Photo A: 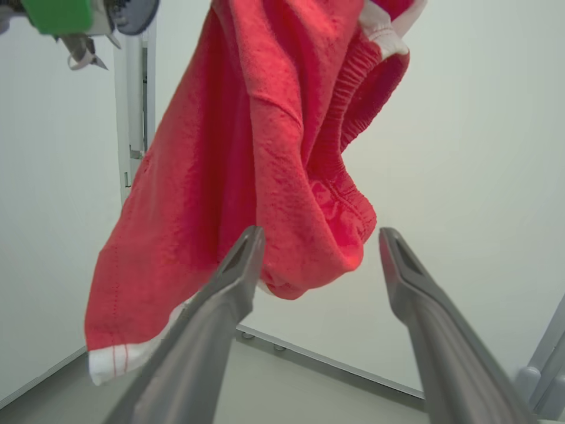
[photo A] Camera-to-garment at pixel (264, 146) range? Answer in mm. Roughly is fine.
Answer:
About 133 mm
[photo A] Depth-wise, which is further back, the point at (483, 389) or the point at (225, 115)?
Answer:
The point at (225, 115)
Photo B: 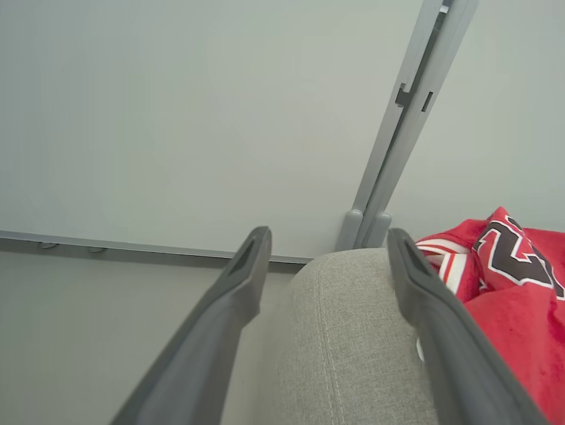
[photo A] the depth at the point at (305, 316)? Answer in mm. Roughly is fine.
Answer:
About 724 mm
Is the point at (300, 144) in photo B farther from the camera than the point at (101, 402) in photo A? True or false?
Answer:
False
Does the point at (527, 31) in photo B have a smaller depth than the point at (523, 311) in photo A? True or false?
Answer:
True
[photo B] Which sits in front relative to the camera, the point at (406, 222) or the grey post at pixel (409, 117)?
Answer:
The grey post at pixel (409, 117)
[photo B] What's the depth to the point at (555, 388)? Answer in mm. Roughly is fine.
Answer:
About 149 mm
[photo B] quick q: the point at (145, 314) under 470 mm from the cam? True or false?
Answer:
False
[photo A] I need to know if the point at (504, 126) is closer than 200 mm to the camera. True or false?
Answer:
False
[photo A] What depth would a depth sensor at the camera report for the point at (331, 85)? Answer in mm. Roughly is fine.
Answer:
About 142 mm
